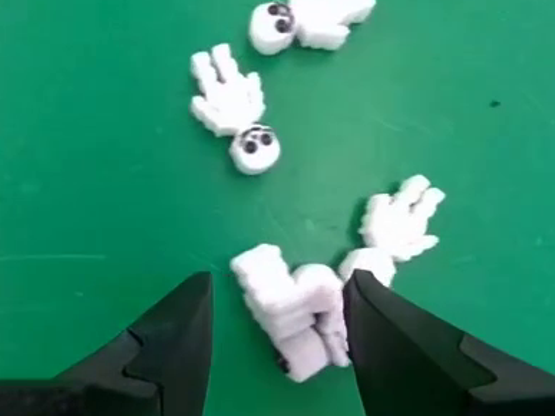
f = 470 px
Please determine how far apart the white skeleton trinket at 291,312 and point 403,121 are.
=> Roughly 6.2 cm
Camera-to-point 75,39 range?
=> Roughly 11.8 cm
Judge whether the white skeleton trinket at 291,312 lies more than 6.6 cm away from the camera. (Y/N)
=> Y
